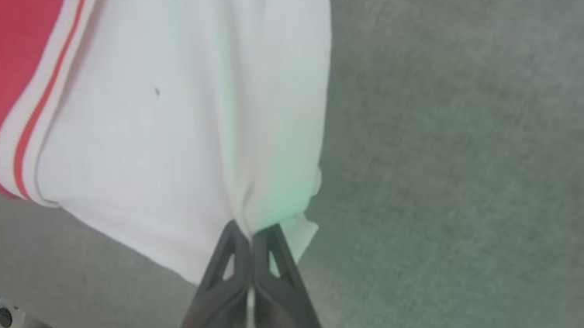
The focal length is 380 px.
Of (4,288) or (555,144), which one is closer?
(555,144)

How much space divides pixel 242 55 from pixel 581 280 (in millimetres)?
118

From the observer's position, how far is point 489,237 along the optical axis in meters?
0.123

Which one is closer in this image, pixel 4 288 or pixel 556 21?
pixel 556 21

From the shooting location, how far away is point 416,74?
0.391 feet

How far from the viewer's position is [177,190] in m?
0.128

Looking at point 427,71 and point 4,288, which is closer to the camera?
point 427,71

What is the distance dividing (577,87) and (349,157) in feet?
0.208

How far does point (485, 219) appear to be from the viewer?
0.122m

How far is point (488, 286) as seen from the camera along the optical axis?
125 mm

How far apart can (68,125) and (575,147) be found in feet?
0.531

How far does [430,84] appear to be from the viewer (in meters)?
0.119

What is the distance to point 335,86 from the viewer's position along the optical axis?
124 millimetres

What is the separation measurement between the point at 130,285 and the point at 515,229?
139 mm

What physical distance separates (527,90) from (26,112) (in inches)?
6.53

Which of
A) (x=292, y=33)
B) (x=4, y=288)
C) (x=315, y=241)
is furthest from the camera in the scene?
(x=4, y=288)

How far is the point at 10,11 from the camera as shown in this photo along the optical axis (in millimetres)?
126

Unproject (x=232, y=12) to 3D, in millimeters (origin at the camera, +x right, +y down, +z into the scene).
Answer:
(-17, -44, 111)

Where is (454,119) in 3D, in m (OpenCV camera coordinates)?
(0.047, -0.013, 0.120)

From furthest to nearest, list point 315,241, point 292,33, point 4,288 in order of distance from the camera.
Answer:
point 4,288 → point 315,241 → point 292,33

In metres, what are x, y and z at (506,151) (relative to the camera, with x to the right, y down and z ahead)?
(0.061, -0.004, 0.119)

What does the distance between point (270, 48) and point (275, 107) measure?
0.017 m

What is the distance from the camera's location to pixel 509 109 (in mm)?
117
